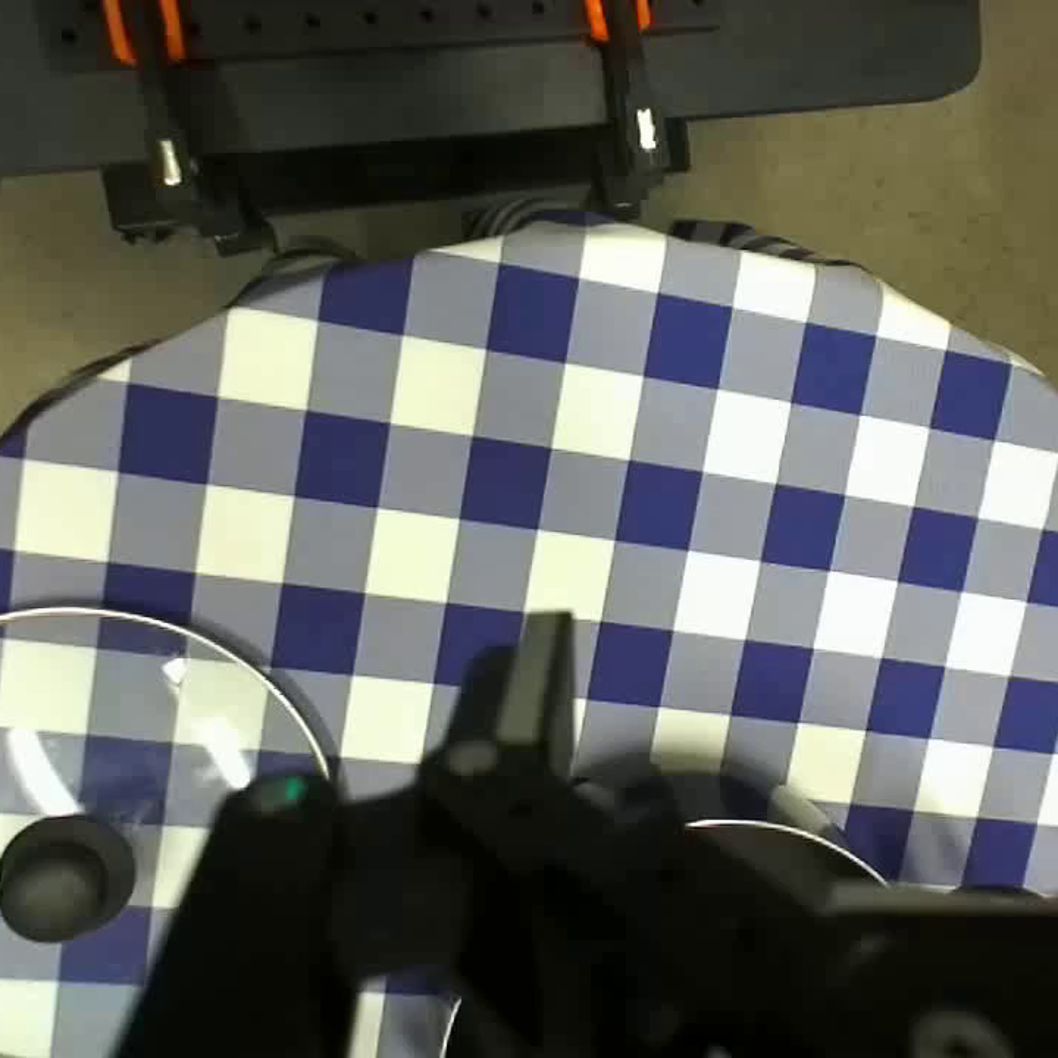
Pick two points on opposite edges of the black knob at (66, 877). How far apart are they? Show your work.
Physical size: about 5.7 cm
Opposite edges: (66, 817), (66, 939)
Size in the image = 939 - 817 = 122 px
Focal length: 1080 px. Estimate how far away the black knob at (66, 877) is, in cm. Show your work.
Depth = focal length * physical size / size in the image = 1080 * 5.7 / 122 = 50.5 cm
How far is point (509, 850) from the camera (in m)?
0.102
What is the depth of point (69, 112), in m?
0.474
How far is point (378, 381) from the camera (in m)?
0.527
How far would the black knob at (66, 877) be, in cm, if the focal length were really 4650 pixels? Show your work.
Depth = focal length * physical size / size in the image = 4650 * 5.7 / 122 = 217.3 cm
